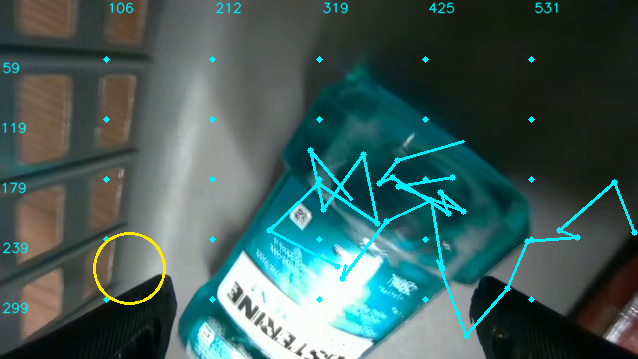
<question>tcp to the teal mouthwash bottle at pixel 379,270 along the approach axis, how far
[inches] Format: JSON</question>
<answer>{"estimate_in": 0.5}</answer>
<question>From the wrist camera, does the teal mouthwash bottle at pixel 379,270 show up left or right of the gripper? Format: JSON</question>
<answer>{"estimate": "right"}</answer>
